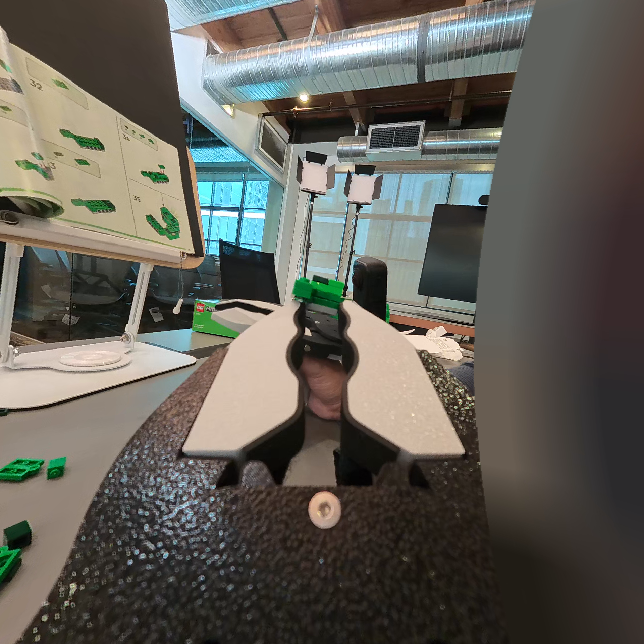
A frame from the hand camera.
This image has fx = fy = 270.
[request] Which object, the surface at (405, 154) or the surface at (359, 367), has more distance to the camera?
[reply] Comparing how far the surface at (405, 154) and the surface at (359, 367) are from the camera, the farther is the surface at (405, 154).
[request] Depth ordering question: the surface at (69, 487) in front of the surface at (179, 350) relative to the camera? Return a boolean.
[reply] true
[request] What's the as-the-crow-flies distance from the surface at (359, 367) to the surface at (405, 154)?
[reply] The estimated distance from the surface at (405, 154) to the surface at (359, 367) is 4.154 m.
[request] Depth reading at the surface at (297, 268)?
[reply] From the look of it, the surface at (297, 268) is 4.853 m from the camera.
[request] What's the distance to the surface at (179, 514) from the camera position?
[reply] The surface at (179, 514) is at a depth of 0.049 m.
